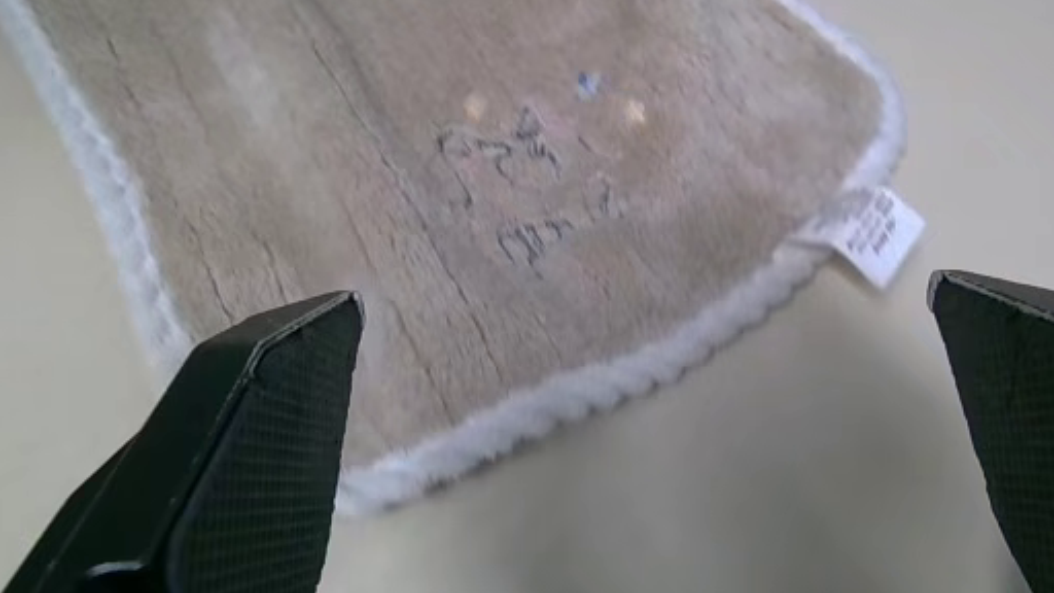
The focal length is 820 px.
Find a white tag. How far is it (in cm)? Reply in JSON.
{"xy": [873, 231], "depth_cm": 19.0}
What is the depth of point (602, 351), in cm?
16.4
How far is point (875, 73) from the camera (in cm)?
22.7
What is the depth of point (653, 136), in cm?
20.2
